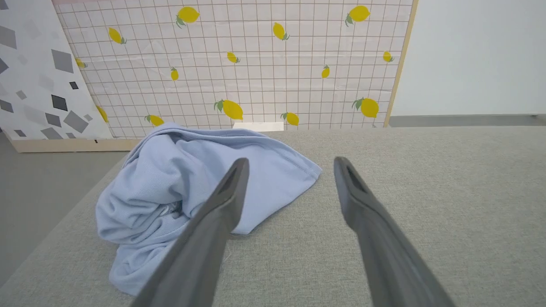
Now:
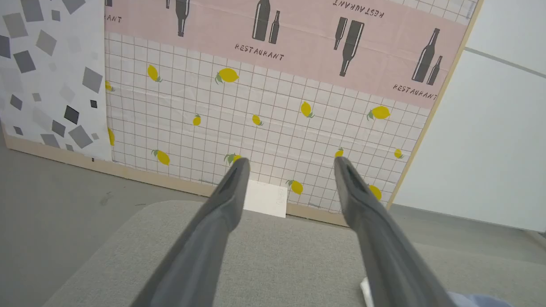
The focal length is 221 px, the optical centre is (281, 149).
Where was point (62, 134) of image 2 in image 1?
[59, 125]
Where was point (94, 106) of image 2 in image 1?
[76, 87]
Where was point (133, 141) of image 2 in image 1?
[124, 112]
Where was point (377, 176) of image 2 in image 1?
[370, 87]
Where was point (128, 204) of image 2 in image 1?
hidden
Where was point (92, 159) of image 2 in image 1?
[95, 141]
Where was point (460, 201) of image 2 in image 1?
[466, 97]
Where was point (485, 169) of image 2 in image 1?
[488, 56]
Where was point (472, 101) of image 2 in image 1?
out of view
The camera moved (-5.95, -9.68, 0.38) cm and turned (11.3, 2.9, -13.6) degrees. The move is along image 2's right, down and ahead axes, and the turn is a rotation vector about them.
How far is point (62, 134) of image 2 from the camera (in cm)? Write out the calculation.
Same point in image 1: (59, 125)
Lens distortion: too large to triangulate
Estimated depth ≈ 88.1 cm
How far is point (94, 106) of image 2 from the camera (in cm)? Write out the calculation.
Same point in image 1: (76, 87)
Lens distortion: too large to triangulate
Estimated depth ≈ 82.5 cm
